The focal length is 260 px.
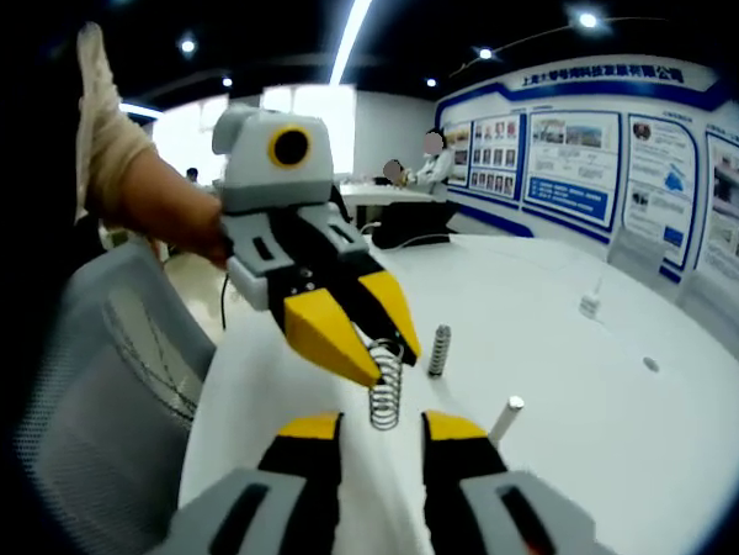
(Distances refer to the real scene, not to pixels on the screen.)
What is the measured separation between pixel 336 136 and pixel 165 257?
337.5 centimetres

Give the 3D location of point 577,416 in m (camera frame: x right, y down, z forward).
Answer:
(0.206, 0.136, 0.168)

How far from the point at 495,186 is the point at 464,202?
0.778 metres

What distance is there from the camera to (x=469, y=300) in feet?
1.302

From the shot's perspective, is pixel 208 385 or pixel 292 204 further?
pixel 208 385

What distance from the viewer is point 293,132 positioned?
13.1cm

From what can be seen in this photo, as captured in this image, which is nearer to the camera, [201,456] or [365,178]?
[201,456]

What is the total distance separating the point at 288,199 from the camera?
0.524ft

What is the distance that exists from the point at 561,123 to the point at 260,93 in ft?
14.652

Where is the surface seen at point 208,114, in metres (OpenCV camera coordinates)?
(-2.846, -2.888, 3.218)

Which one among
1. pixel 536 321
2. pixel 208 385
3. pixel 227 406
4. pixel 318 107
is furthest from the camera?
pixel 318 107

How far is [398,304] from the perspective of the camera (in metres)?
0.119

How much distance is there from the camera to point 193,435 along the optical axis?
0.154m

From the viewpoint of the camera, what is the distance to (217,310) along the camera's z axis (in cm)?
179.1

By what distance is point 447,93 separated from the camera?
3.575m

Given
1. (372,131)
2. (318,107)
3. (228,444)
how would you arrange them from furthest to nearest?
(372,131), (318,107), (228,444)

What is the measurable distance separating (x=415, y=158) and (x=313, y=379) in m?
4.912

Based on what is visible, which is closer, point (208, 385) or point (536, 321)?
point (208, 385)

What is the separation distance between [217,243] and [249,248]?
0.290 feet

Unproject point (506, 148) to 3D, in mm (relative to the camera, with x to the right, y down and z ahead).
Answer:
(1629, -1591, 2543)

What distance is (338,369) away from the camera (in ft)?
0.320

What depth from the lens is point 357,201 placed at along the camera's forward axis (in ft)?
6.528

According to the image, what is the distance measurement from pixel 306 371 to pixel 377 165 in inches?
185.22
